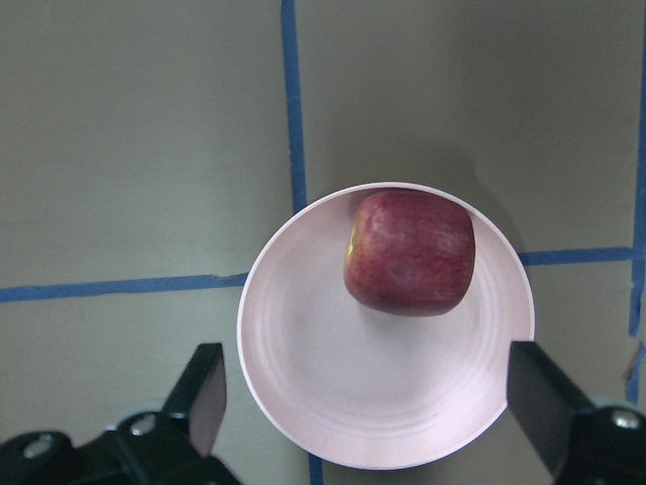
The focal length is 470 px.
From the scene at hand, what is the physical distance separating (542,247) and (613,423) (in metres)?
0.255

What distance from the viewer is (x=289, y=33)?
0.311m

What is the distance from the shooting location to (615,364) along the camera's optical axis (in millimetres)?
351

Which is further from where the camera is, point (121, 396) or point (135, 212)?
point (121, 396)

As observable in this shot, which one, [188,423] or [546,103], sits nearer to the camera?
[188,423]

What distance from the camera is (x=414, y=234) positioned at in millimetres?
253

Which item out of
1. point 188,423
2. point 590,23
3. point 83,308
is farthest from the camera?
point 83,308

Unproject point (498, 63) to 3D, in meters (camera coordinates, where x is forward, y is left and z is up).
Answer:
(0.316, -0.112, 0.119)

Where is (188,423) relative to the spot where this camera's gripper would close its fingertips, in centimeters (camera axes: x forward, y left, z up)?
(-4.9, 4.5, -0.4)

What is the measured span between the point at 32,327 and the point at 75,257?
63 millimetres

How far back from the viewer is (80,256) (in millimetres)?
333

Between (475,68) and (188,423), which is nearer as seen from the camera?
(188,423)

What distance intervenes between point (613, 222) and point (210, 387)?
31.4 cm

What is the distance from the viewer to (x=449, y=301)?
0.260 metres

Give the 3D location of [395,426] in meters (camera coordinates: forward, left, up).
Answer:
(0.344, -0.047, -0.136)

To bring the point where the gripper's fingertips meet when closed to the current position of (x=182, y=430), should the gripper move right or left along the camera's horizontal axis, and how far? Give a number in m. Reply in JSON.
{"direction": "left", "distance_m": 0.046}

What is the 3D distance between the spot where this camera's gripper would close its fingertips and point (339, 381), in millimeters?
193

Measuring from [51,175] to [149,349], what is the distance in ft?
0.456

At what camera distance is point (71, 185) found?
325 mm

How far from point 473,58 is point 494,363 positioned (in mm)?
210

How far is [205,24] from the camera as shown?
309 mm

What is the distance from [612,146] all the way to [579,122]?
0.093 feet

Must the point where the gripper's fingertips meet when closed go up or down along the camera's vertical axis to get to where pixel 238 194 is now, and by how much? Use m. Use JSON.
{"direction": "up", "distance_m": 0.071}

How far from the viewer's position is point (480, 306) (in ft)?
1.091

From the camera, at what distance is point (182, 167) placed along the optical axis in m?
0.324

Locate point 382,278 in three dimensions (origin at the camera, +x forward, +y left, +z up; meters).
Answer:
(0.256, -0.028, -0.020)

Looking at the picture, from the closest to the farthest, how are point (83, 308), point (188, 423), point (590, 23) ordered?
point (188, 423)
point (590, 23)
point (83, 308)
